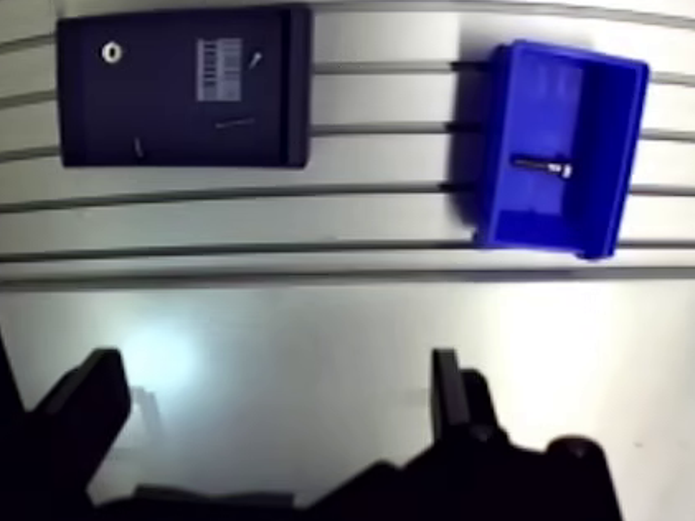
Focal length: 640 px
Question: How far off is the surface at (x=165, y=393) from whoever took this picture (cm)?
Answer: 58.9

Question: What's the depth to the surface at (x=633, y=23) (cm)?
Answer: 45.3

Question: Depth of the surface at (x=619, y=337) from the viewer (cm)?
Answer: 54.6

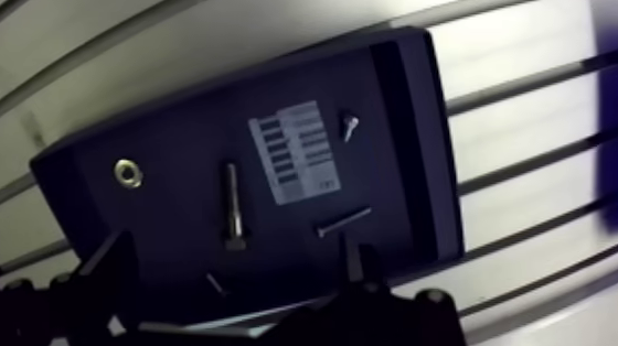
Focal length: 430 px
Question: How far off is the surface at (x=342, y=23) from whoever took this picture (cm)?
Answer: 19.8

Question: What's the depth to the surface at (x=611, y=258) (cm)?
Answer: 26.4

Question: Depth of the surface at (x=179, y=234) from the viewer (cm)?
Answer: 23.5

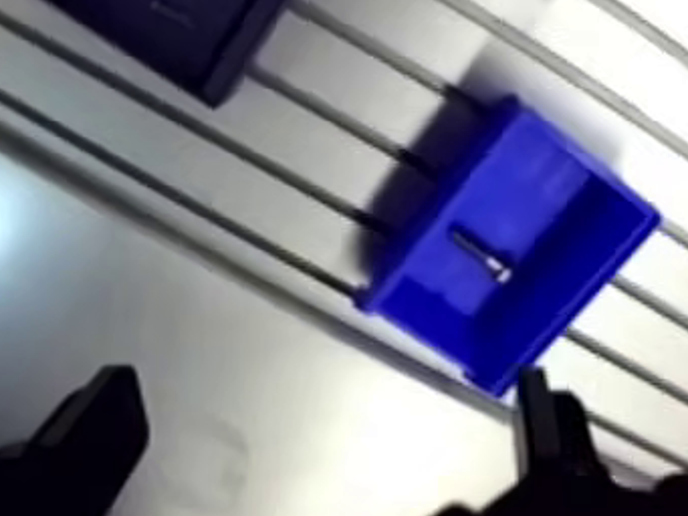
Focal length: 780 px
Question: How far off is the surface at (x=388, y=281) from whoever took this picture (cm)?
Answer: 44.2

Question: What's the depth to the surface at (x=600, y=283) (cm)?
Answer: 42.4

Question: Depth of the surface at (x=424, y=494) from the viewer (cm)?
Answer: 57.2

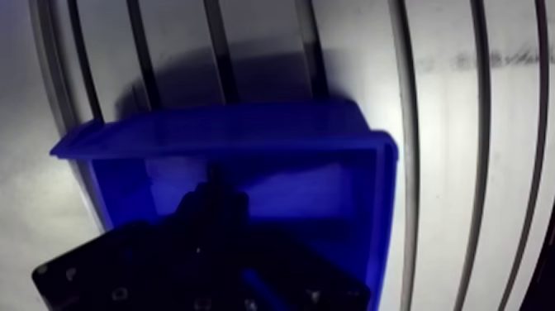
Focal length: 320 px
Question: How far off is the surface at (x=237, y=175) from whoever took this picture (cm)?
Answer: 19.4

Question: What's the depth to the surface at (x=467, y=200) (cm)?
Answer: 18.0

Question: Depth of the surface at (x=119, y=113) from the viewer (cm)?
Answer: 19.1

